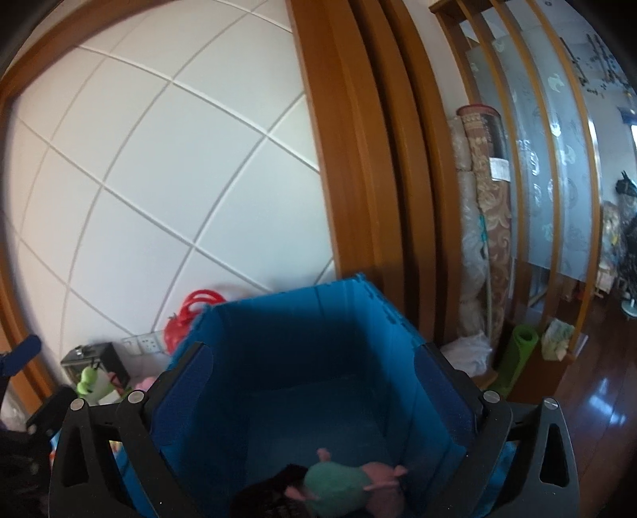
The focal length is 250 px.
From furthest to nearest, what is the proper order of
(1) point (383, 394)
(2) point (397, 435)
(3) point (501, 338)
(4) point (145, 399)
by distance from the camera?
1. (3) point (501, 338)
2. (1) point (383, 394)
3. (2) point (397, 435)
4. (4) point (145, 399)

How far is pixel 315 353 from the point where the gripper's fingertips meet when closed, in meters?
0.537

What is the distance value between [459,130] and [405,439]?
1.026m

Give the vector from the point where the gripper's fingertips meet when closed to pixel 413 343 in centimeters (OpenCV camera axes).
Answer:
(13.7, 6.3, 18.4)

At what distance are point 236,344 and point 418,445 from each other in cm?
49.5

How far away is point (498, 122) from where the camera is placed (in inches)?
26.25

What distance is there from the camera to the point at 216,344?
524mm

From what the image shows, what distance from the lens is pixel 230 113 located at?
0.626 metres

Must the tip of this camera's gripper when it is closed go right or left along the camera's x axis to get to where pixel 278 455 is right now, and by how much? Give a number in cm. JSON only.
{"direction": "left", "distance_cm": 8.1}

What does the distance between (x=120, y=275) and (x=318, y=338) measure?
694 mm

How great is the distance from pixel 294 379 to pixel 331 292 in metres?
0.278

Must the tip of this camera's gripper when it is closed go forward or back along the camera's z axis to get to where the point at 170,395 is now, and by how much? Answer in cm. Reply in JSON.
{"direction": "back", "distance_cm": 6.0}

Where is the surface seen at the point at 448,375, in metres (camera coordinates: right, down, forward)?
(0.051, 0.039, 0.077)

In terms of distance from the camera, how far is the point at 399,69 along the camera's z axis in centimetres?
56.5

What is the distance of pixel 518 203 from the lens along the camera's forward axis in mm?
805

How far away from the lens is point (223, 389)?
19.16 inches

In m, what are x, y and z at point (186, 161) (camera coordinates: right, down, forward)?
(-0.395, -0.341, 0.633)

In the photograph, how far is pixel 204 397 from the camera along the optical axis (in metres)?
0.388

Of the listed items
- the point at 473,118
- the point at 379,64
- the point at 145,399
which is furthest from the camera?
the point at 473,118

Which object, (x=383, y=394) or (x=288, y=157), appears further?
(x=288, y=157)

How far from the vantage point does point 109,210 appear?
0.588 metres

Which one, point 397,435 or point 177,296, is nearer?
point 397,435

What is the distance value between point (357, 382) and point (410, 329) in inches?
14.43

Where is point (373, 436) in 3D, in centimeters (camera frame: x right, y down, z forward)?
(13.0, 36.2, 44.4)

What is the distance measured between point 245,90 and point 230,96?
5.0cm

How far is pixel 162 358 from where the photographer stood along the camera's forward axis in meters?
0.748

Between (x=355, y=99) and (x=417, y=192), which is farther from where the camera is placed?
(x=417, y=192)
